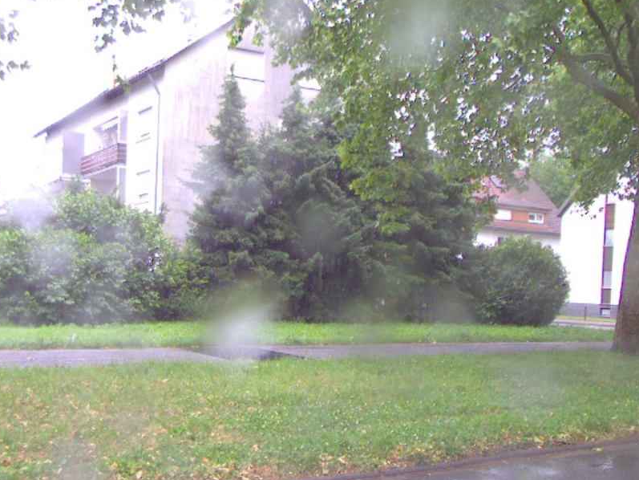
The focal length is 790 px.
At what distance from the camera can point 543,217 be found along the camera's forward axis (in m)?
75.2

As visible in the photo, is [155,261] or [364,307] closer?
[155,261]

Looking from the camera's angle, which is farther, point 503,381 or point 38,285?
point 38,285

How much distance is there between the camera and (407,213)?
33935mm

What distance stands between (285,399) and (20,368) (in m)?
3.60

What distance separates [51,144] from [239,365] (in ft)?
132

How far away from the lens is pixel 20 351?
38.7ft

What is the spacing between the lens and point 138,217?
2729cm

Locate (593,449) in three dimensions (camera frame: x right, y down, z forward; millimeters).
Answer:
(2882, 2149, 8816)

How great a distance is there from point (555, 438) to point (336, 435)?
8.94 ft

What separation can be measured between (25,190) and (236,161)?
8315 millimetres

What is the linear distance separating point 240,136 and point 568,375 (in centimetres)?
1982

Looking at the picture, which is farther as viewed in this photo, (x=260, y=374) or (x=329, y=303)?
(x=329, y=303)

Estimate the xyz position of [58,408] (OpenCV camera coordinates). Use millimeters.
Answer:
(-2528, 1558, 7324)

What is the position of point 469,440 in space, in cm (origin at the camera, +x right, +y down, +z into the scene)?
(142, 186, 781)

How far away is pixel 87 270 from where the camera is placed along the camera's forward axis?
78.4 feet

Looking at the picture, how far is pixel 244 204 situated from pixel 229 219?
31.7 inches

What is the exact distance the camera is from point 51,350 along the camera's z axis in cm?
1242

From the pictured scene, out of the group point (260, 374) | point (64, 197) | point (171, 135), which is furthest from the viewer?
point (171, 135)

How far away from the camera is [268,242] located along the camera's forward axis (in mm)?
30509

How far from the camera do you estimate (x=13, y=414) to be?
6933mm

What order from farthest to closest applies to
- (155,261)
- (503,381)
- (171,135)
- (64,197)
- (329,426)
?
(171,135), (155,261), (64,197), (503,381), (329,426)

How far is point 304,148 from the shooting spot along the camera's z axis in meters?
32.2
